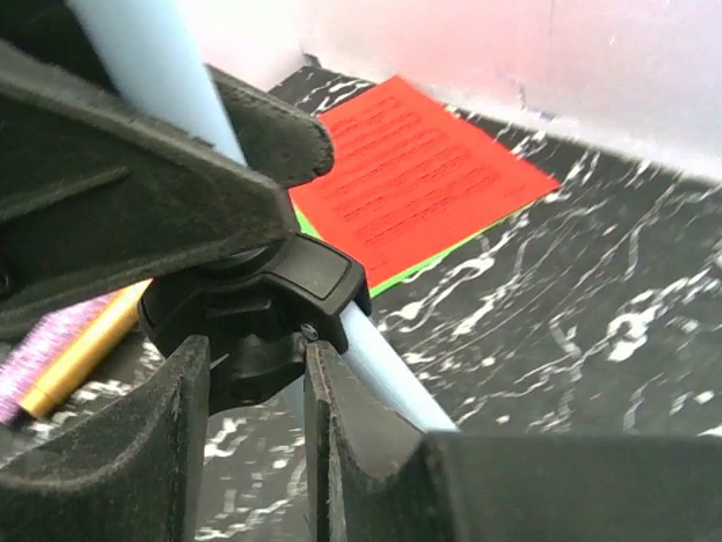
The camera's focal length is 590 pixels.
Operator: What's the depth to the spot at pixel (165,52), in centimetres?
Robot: 10.8 cm.
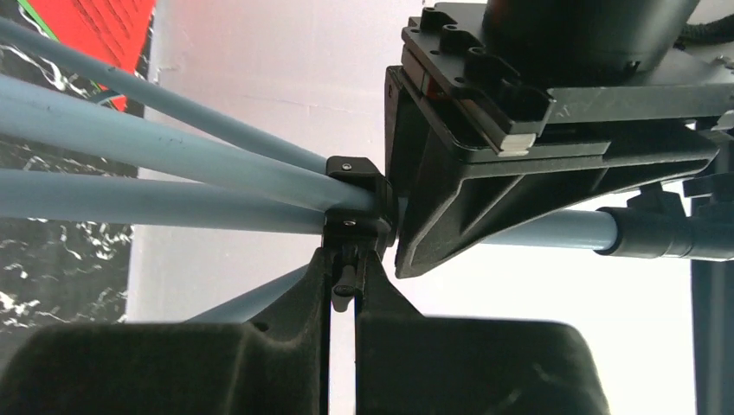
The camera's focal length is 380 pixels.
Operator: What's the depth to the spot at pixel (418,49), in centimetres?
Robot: 12.2 cm.
